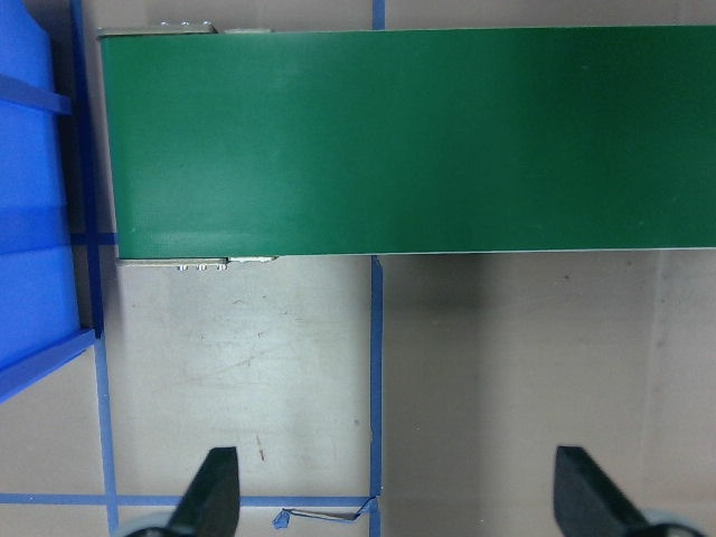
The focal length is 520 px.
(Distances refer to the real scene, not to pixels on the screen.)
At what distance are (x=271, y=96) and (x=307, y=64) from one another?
0.107 ft

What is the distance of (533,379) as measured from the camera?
45.1cm

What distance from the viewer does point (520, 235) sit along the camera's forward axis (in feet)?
1.203

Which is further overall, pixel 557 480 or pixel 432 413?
pixel 432 413

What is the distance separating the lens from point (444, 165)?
0.361m

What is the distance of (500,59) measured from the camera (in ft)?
1.150

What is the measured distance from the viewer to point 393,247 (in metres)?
0.368

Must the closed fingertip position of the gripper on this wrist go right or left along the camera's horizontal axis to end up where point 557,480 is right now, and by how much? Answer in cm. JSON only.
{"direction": "right", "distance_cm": 4.2}

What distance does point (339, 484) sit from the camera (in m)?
0.466

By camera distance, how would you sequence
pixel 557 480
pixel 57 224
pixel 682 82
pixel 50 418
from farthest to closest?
pixel 50 418
pixel 57 224
pixel 682 82
pixel 557 480

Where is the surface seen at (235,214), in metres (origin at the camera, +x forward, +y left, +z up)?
(0.365, 0.088, 0.040)

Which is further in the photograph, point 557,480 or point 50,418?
point 50,418

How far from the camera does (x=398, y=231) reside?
0.366 metres

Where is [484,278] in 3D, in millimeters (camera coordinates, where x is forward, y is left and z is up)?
(438, -105, -6)

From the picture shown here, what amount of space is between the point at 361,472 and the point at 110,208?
31.4 cm

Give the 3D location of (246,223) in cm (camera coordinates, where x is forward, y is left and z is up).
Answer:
(36.6, 8.1, 3.3)

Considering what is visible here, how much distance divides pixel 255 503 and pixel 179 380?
0.432 ft

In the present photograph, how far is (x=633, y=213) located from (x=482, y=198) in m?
0.107

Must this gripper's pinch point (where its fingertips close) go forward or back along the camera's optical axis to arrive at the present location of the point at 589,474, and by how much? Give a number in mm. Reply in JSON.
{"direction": "back", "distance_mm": 34}

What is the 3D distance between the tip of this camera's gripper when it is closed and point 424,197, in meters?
0.233

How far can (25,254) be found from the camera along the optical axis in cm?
36.9

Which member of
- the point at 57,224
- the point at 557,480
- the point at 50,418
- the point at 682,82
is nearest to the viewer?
the point at 557,480

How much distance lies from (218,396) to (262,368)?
0.153ft

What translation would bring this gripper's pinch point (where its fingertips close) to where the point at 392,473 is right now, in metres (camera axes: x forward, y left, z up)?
(0.304, -0.015, -0.124)

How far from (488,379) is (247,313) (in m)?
0.215

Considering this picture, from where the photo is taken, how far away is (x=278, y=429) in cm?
45.8

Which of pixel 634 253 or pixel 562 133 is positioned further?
pixel 634 253
